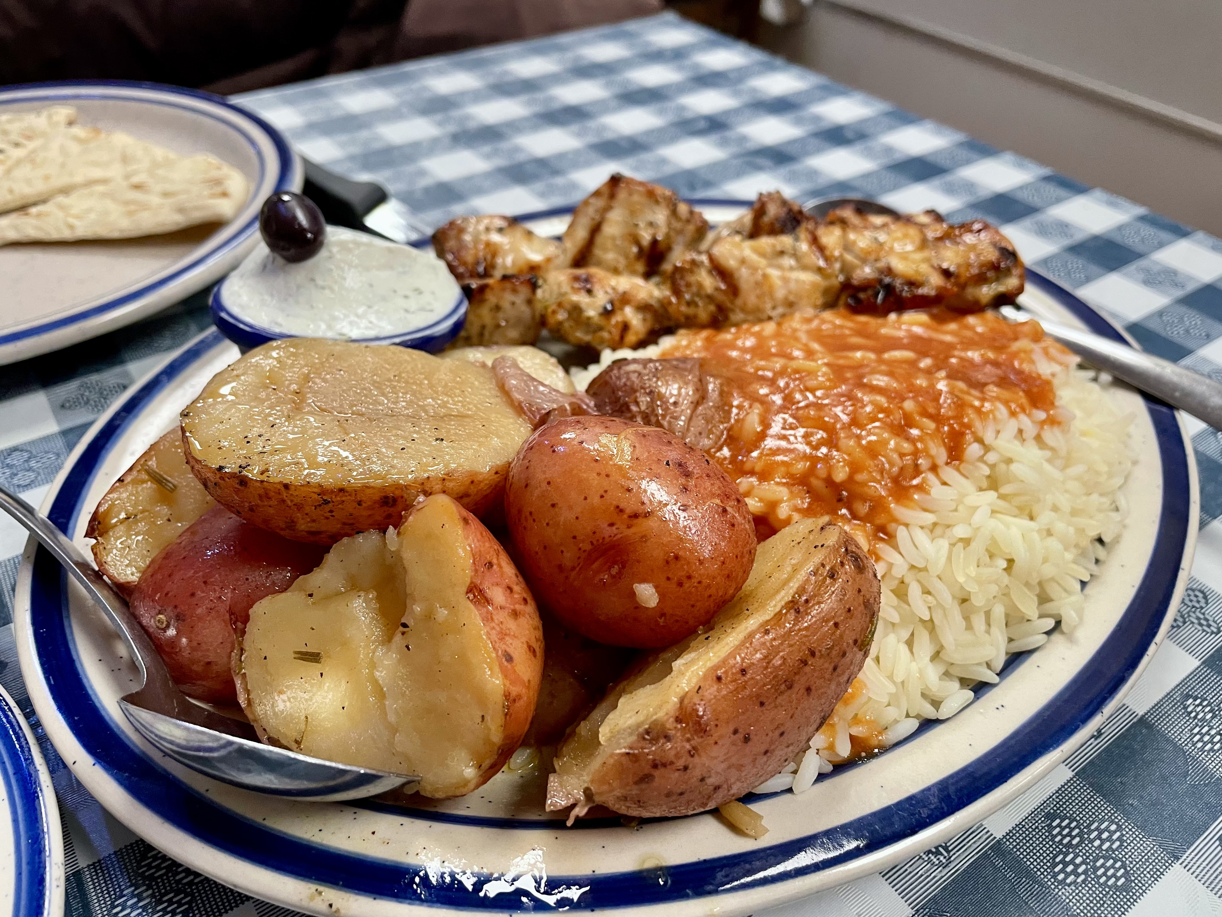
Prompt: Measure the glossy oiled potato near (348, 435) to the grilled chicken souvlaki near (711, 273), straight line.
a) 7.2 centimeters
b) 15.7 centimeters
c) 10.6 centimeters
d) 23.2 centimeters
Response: b

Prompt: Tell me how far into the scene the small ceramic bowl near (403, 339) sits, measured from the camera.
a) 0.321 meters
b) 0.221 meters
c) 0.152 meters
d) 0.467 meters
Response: a

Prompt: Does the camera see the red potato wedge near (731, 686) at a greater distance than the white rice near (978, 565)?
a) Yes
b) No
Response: b

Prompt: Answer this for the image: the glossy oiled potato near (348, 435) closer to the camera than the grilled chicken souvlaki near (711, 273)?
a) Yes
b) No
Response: a

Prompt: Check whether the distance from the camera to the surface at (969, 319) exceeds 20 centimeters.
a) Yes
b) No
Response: a

